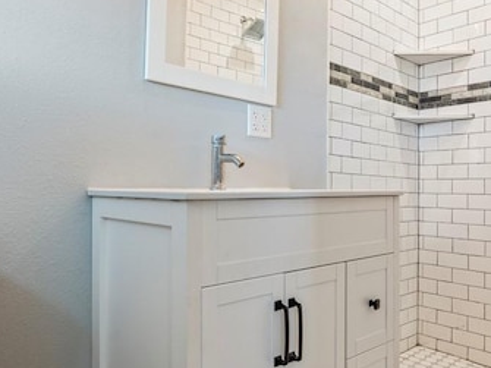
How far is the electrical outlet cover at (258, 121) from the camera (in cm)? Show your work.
Edge pixels: (259, 105), (259, 138)
Real size ~ 12.9 cm
Size in the image = 138 - 105 = 33 px
Focal length ~ 430 px
Distance from the camera = focal length * real size / size in the image = 430 * 12.9 / 33 = 168.1 cm
